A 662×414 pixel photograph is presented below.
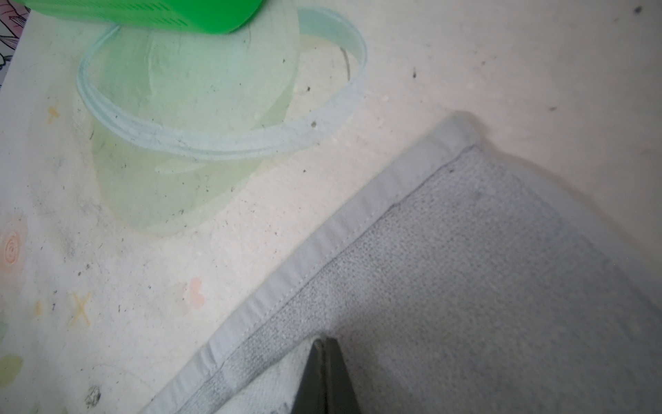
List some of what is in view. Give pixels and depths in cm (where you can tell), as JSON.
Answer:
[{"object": "clear round lid", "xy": [221, 136]}, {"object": "cloth", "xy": [483, 268], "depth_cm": 8.5}]

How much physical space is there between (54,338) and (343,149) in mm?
269

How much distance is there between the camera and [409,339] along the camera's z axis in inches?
3.60

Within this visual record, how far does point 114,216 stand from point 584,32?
10.81 inches

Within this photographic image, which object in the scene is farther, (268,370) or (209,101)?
(209,101)

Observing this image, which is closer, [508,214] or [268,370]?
[508,214]

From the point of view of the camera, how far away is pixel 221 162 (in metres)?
0.141

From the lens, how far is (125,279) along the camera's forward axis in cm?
16.2

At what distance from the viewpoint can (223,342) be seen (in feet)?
0.410

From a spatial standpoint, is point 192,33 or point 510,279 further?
point 192,33

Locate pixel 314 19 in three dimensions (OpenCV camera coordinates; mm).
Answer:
(-5, -102, 127)

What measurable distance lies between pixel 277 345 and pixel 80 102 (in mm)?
270

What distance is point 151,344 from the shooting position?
146mm

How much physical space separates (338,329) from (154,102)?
194 millimetres

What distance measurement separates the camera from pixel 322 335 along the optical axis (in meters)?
0.103

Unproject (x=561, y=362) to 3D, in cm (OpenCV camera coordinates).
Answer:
(7.7, 4.3, 7.5)

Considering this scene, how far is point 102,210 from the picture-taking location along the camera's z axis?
7.10 inches

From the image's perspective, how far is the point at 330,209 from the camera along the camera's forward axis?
0.368 feet
